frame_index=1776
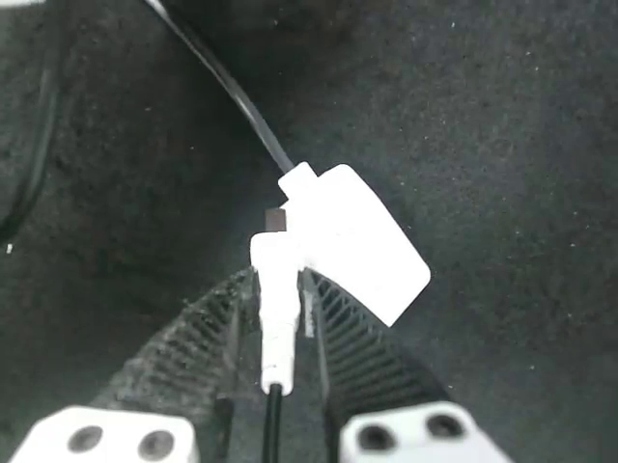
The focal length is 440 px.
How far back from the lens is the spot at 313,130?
148 mm

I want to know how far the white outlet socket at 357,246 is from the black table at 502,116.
65 mm

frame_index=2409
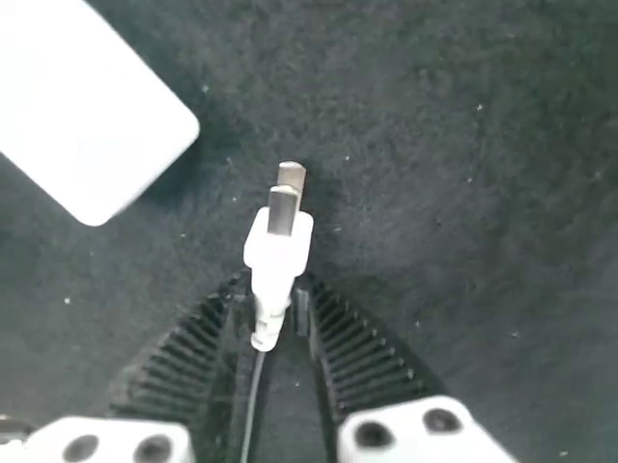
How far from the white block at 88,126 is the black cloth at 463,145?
85 mm

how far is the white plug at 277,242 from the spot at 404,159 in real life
38 mm

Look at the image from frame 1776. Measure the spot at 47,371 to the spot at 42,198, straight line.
64 mm

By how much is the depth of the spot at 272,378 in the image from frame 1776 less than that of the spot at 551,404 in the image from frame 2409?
34 mm

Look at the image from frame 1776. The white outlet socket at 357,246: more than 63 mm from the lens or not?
Yes

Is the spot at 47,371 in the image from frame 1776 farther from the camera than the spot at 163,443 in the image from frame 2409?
Yes

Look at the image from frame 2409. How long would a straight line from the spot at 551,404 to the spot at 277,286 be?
104 mm

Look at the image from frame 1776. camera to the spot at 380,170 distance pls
150 mm

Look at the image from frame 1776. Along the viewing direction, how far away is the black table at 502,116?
148 mm

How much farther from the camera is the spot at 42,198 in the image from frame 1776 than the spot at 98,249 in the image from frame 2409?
35 mm

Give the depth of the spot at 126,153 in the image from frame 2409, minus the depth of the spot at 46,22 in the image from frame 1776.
-51 mm

